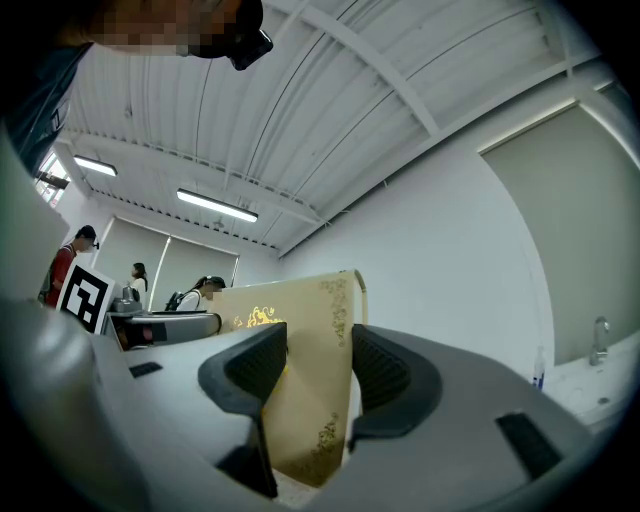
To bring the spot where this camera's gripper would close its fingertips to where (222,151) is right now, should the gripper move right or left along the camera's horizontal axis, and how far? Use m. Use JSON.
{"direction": "left", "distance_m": 1.133}

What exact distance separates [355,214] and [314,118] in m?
1.20

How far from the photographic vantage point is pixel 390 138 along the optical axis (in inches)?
47.58

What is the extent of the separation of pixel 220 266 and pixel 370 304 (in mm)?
3265

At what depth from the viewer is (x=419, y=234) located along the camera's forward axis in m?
1.15

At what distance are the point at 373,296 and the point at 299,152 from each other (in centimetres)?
168.7

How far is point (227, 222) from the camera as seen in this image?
8.934 ft

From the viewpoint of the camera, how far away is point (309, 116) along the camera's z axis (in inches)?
42.72

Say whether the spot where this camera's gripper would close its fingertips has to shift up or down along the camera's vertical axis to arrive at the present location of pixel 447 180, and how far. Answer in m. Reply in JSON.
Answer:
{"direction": "up", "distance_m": 0.697}

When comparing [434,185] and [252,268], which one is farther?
[252,268]

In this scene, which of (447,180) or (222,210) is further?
(222,210)

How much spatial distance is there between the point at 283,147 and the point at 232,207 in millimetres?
1007

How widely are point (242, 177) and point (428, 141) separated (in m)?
2.13

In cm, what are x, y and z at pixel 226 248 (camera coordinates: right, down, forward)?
(-219.4, -16.4, 314.1)

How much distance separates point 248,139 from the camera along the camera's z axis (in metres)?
1.26

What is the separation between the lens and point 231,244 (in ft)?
10.55

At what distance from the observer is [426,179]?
1.17 metres

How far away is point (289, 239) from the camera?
324.7 cm

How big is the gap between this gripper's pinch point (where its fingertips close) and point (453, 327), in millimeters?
1180

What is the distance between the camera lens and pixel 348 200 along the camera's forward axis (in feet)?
6.06

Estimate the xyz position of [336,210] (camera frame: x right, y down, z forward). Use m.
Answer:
(0.200, -0.624, 2.035)

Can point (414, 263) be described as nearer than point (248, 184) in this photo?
Yes

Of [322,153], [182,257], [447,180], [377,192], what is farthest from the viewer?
[182,257]

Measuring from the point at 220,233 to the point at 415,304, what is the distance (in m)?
3.81

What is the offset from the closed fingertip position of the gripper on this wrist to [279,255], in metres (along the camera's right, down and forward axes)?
(-1.048, -0.056, 3.567)

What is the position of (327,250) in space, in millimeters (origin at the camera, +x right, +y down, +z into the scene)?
(82, -76, 2246)

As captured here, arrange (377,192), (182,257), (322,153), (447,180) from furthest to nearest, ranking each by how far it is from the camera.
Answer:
(182,257), (377,192), (322,153), (447,180)
